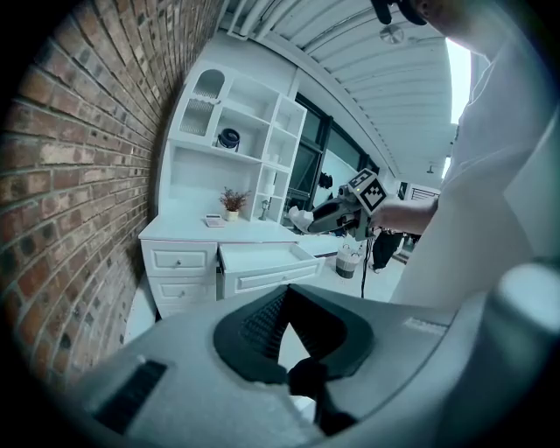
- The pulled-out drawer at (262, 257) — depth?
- It's 0.84 m away.
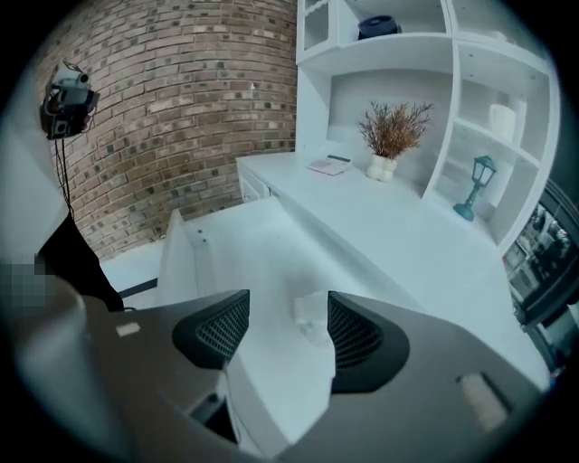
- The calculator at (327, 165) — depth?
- It's 0.44 m away.
